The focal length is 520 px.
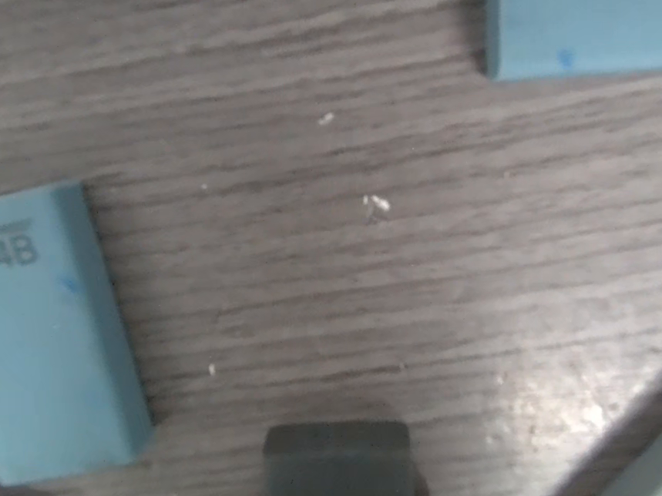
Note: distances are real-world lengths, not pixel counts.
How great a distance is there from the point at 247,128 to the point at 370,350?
4.0 centimetres

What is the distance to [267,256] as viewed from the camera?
0.085 m

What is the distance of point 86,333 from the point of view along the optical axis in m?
0.081

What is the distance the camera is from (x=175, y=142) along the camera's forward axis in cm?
8.2

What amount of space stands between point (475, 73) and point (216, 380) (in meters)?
0.063

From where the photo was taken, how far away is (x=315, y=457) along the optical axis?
0.082 meters

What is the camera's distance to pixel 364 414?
8.9cm

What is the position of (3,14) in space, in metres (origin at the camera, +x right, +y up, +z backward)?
(-0.050, 0.034, -0.079)

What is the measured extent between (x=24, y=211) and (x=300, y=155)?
0.042 m

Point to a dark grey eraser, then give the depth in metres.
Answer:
(337, 463), 0.082 metres

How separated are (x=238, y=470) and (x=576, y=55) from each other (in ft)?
0.269

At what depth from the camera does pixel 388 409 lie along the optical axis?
0.089m

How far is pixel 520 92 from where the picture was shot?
3.06 inches

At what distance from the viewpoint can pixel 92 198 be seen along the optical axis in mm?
84

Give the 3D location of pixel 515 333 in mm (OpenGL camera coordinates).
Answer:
(31, -13, -85)
